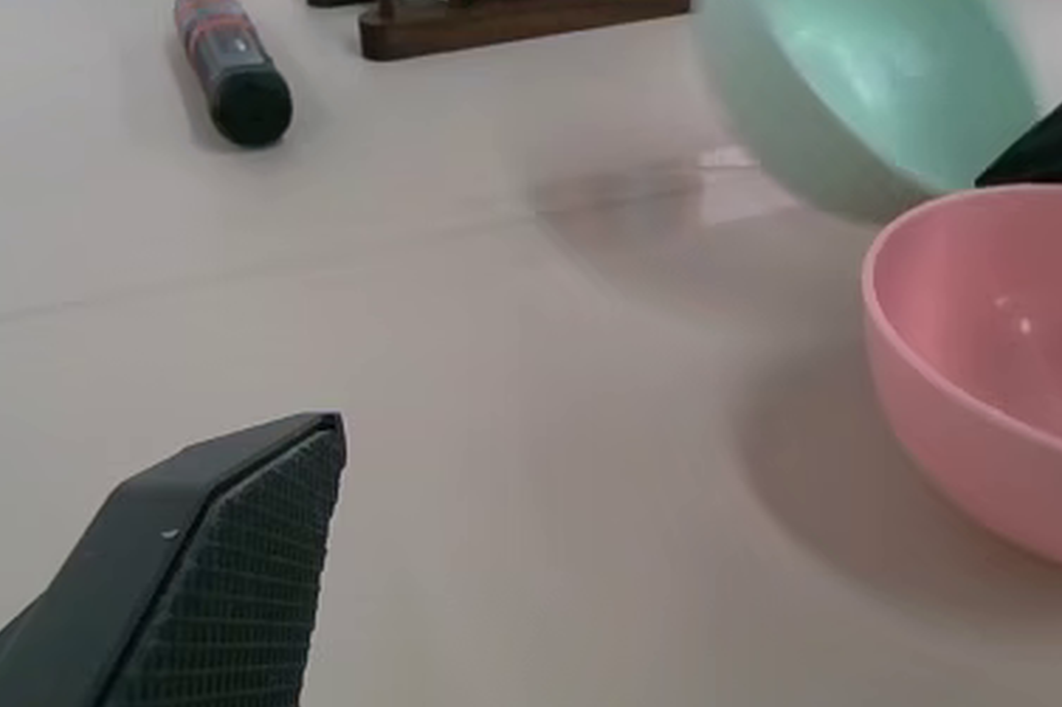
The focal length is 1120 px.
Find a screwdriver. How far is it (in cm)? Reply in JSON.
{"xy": [246, 91], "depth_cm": 46.1}
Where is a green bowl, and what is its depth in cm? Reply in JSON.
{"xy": [866, 71], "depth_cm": 42.0}
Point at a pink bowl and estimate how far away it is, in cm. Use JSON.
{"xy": [1023, 305], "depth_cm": 33.2}
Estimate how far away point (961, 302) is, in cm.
32.4
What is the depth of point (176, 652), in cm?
6.8
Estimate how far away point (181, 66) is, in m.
0.575
